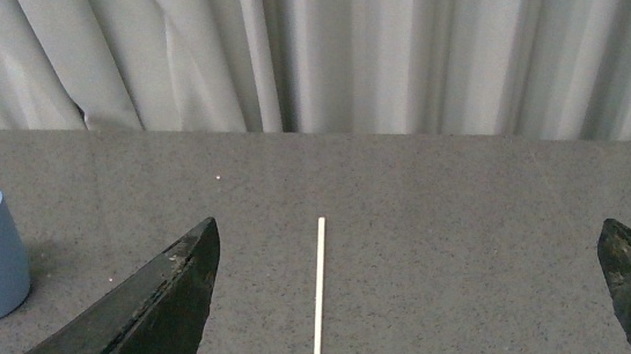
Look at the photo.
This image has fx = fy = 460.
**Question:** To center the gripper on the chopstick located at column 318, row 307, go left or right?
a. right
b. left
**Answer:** b

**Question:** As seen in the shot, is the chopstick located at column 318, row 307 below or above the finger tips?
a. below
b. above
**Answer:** a

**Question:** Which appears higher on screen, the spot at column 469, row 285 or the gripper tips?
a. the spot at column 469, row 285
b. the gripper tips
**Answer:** b

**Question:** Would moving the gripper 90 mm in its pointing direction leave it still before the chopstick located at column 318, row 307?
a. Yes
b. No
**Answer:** a

